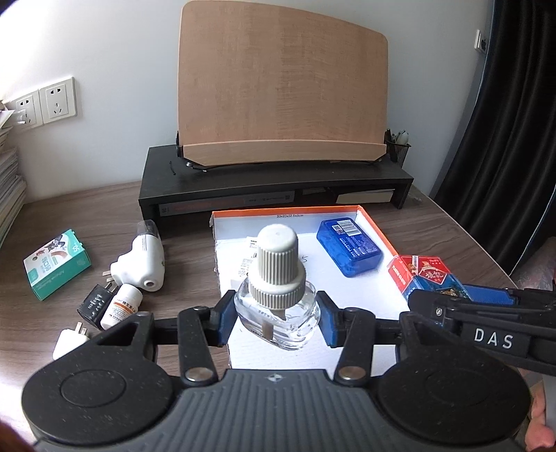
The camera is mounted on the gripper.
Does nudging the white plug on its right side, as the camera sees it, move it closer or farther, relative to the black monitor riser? Farther.
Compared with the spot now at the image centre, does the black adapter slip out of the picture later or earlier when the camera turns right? Earlier.
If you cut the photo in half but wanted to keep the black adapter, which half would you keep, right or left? Left.
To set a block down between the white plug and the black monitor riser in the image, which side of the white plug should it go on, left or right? Right.
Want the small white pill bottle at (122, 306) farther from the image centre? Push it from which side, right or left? Right.
